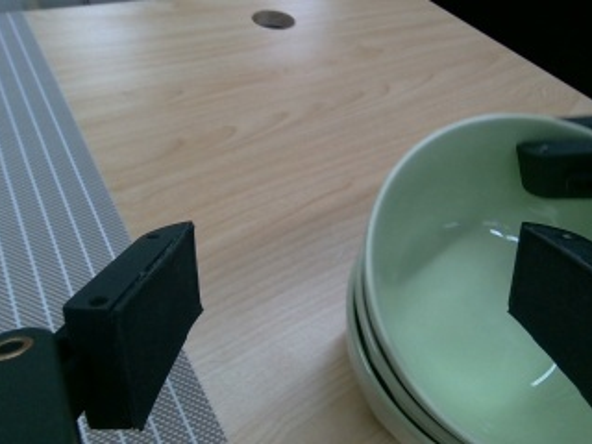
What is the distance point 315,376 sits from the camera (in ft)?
0.67

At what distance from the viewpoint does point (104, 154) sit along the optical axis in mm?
290

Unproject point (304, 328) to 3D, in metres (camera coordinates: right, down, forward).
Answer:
(0.005, 0.058, 0.220)

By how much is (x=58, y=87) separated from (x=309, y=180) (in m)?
0.22

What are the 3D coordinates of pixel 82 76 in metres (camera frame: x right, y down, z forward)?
(-0.180, -0.123, 0.348)

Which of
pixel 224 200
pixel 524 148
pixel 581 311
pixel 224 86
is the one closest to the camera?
pixel 581 311

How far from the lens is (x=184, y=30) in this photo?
1.378ft

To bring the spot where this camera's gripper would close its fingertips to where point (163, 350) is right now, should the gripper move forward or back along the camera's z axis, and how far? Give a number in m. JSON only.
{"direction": "back", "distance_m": 0.032}

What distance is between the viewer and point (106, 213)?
0.26m

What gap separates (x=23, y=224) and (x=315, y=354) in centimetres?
18.7

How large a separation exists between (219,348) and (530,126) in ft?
0.57

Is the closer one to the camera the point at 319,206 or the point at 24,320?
the point at 24,320

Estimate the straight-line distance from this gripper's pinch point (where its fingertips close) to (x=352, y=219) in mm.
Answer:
164

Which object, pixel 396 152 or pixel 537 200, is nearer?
pixel 537 200

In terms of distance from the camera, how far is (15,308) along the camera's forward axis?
21.2 centimetres

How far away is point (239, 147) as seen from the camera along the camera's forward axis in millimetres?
311

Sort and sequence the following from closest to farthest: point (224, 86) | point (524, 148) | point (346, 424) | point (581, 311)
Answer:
1. point (581, 311)
2. point (524, 148)
3. point (346, 424)
4. point (224, 86)

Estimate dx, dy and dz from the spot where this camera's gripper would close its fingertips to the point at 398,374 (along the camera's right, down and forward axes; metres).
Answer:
(0.015, 0.039, 0.007)

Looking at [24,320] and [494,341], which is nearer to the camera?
[494,341]

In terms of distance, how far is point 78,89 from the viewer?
0.34 metres

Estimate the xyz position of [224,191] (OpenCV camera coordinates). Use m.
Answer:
(-0.048, -0.021, 0.279)

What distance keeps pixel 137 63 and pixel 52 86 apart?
2.85 inches

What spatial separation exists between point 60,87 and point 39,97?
18mm

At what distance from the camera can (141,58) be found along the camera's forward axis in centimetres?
37.7

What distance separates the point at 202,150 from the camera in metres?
0.30

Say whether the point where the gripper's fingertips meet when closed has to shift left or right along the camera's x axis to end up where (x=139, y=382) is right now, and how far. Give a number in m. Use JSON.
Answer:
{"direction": "left", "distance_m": 0.044}

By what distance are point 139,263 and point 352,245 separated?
0.19 m
